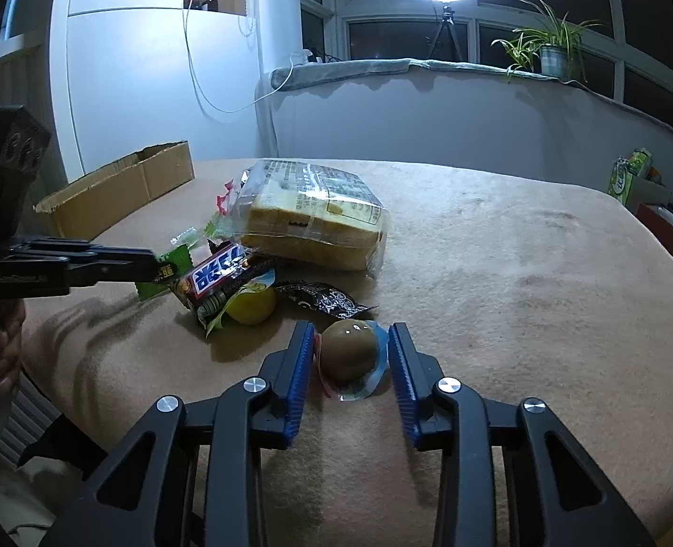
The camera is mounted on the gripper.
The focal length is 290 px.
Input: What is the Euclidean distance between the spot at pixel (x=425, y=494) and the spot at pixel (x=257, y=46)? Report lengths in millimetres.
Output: The direct distance between the spot at pixel (x=425, y=494) and the spot at pixel (x=257, y=46) works out to 1035 mm.
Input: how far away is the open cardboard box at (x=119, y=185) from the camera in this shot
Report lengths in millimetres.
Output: From where the picture was taken, the open cardboard box at (x=119, y=185) is about 292 mm away.
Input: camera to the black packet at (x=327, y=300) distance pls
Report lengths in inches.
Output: The z-distance from the camera to the black packet at (x=327, y=300) is 5.7 in.
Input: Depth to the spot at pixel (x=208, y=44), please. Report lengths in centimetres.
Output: The estimated depth of the spot at pixel (x=208, y=44) from the camera is 51.8 cm.
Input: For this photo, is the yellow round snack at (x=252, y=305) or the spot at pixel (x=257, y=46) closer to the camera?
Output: Between the yellow round snack at (x=252, y=305) and the spot at pixel (x=257, y=46), the one more in the foreground is the yellow round snack at (x=252, y=305).
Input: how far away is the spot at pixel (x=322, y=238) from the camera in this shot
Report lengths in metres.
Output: The spot at pixel (x=322, y=238) is at a depth of 0.159 m.
